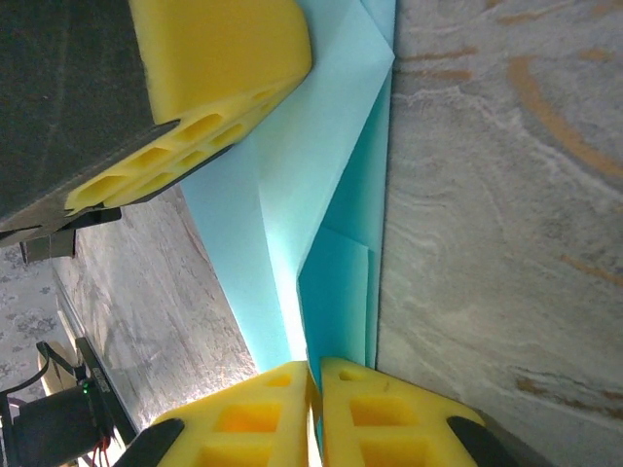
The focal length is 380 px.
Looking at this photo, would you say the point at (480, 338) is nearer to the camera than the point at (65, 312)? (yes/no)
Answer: yes
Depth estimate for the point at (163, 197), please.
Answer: 17.5 centimetres
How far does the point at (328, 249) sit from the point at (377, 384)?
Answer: 3.0 centimetres
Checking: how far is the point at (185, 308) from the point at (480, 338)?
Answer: 13.9 centimetres
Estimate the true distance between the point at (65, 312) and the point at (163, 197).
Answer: 49.0 centimetres
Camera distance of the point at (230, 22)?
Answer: 6.9 centimetres
